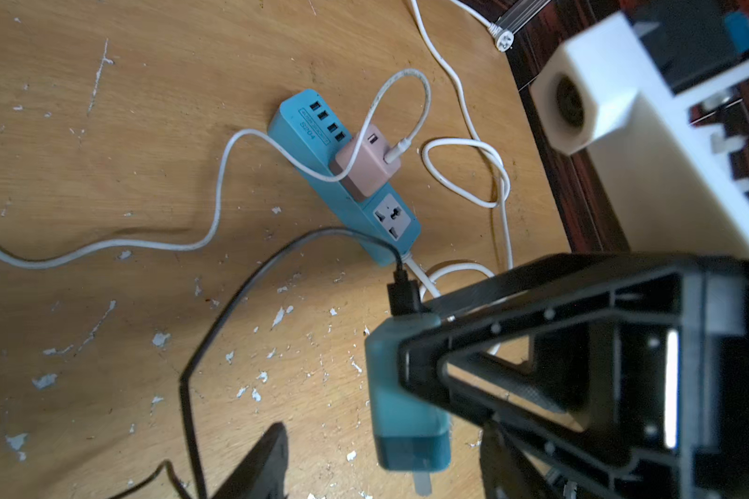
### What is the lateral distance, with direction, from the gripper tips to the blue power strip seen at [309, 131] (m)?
Probably 0.056 m left.

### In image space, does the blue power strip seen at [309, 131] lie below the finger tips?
No.

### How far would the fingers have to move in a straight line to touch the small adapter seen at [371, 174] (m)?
The small adapter seen at [371, 174] is 0.185 m away.

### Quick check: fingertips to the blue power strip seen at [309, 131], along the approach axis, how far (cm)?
Roughly 21.5 cm ahead of the tips.

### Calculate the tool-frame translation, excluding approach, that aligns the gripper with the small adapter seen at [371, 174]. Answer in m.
The in-plane displacement from the gripper axis to the small adapter seen at [371, 174] amounts to 0.004 m left and 0.033 m up.

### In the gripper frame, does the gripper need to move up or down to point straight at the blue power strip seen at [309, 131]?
To aim directly at the blue power strip seen at [309, 131], the end effector must shift, in its own frame, up.

